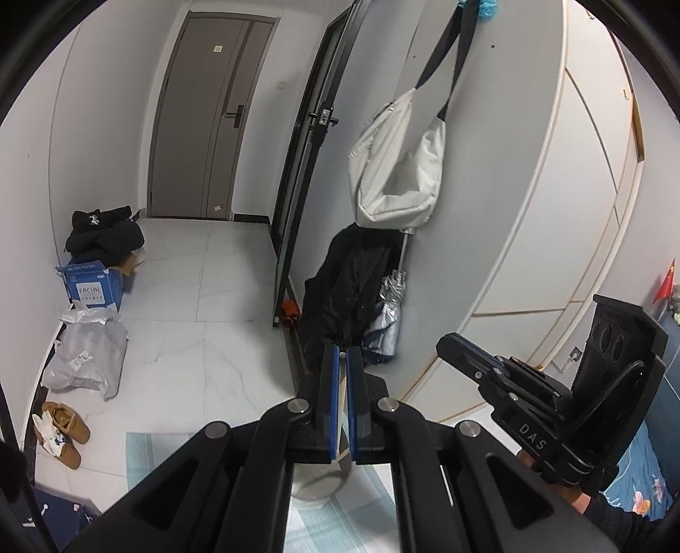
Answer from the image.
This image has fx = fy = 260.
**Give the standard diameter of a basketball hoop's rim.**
18 inches (about 46 cm)

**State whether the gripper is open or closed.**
Closed, or very nearly so

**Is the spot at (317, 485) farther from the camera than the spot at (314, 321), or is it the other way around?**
spot at (314, 321)

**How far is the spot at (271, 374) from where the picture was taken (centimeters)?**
103.5

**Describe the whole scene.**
This is an indoor space with pale walls, a light tiled floor and a grey door at the far end. A white bag and dark clothing hang on the right, while a box, a plastic bag and a pair of brown shoes sit along the left wall. A black gripper reaches in over a light checked cloth, and another black device marked DAS is on the right.

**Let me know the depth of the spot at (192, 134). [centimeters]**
170.7

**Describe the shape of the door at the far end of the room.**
It is a tall, upright rectangle.

